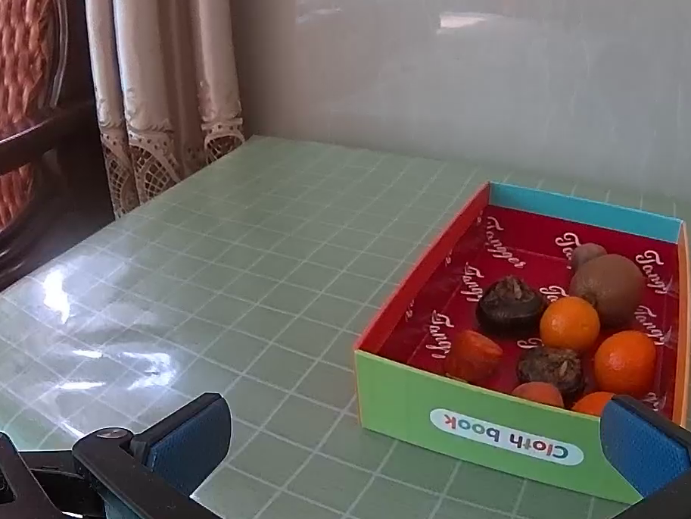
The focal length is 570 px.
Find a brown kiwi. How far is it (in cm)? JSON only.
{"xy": [608, 287], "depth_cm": 35.9}
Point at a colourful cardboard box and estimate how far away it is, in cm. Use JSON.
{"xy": [498, 441], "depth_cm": 26.2}
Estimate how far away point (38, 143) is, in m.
0.637
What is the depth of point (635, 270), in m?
0.375
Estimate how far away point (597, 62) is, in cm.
56.2
